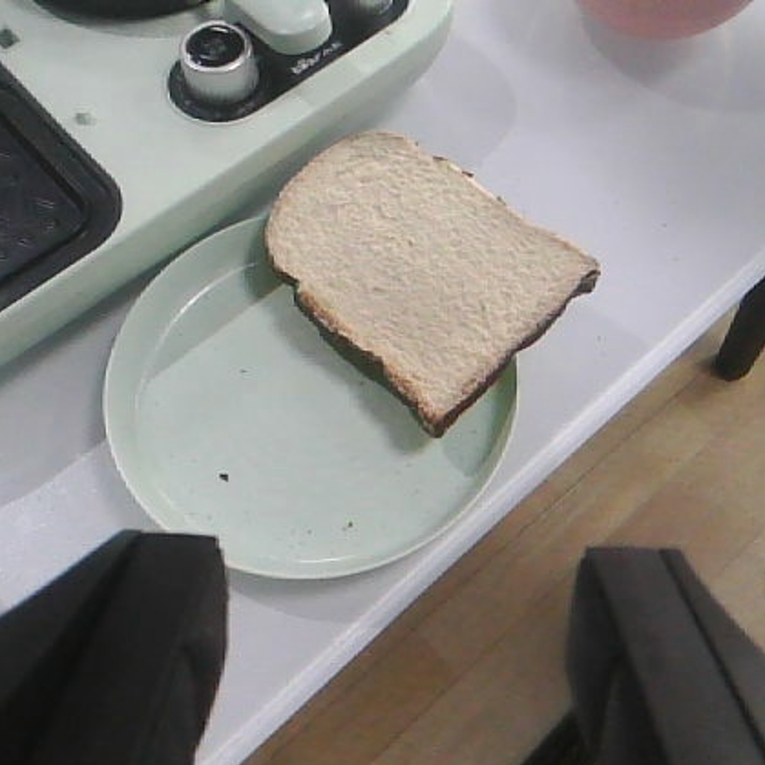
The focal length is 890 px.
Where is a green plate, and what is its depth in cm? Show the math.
Location: (251, 439)
Edges: (124, 321), (457, 515)
Size in pixels = sqrt((457 - 124)^2 + (515 - 321)^2) = 385 px
True size: about 17.5 cm
Distance from the camera = focal length * true size / size in pixels = 890 * 17.5 / 385 = 40.5 cm
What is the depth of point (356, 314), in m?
0.402
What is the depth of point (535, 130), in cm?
49.0
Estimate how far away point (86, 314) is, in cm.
43.3
